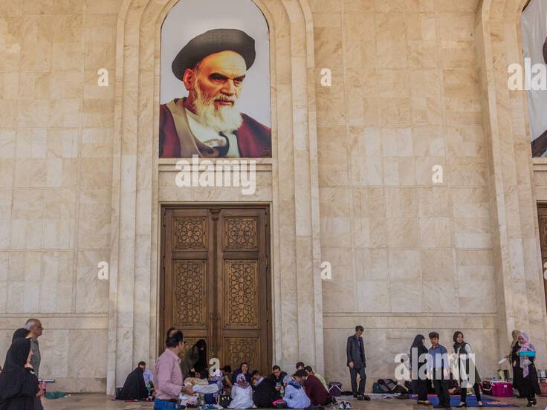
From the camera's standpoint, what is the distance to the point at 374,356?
12551 millimetres

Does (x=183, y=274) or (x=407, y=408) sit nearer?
(x=407, y=408)

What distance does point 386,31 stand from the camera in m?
13.9

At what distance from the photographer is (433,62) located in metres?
13.8

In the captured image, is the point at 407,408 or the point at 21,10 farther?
the point at 21,10

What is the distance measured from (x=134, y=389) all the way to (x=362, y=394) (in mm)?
4046

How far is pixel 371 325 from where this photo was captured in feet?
41.5

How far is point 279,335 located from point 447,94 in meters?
6.09

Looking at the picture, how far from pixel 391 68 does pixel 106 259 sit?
23.2 feet

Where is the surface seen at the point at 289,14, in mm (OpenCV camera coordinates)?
(314, -3947, 13417)

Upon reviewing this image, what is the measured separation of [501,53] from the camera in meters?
13.7

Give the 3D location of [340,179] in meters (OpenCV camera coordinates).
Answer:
(1.33, -0.52, 13.20)

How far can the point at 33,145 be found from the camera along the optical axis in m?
12.8

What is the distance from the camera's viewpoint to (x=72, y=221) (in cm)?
1260

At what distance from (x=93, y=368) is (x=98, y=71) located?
605 centimetres

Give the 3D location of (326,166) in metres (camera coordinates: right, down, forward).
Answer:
(1.06, -0.79, 13.21)

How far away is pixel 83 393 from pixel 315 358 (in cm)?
445

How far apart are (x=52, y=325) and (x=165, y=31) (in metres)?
6.47

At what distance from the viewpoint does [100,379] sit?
12.1 meters

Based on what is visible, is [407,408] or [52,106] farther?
[52,106]

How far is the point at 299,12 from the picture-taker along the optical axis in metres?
13.5
